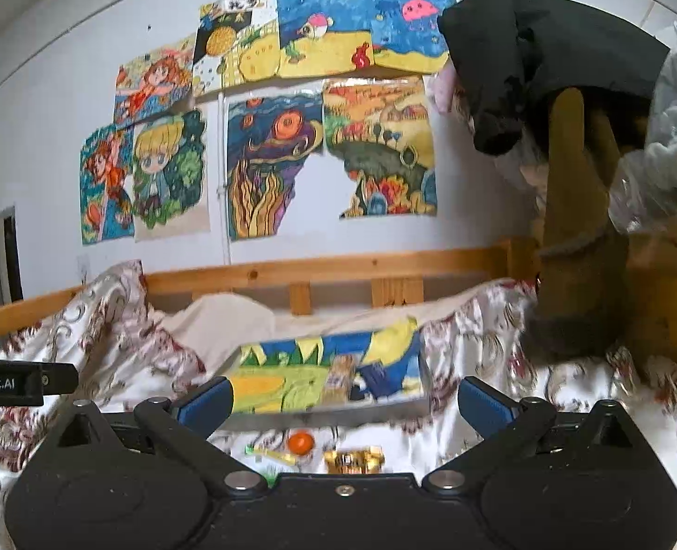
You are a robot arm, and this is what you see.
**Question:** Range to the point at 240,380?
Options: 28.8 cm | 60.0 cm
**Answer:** 60.0 cm

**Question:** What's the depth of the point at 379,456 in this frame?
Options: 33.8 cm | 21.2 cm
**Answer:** 33.8 cm

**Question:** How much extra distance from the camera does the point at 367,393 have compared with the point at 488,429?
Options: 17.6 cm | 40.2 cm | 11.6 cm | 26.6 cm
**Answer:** 40.2 cm

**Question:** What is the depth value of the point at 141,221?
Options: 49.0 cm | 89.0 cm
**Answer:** 89.0 cm

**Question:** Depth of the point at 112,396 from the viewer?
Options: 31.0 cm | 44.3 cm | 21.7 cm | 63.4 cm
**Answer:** 44.3 cm

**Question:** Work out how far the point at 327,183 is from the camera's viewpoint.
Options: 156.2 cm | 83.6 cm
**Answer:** 83.6 cm

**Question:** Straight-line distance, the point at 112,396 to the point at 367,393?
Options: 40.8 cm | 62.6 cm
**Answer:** 40.8 cm

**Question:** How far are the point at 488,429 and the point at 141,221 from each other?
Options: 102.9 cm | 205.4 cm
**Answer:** 102.9 cm

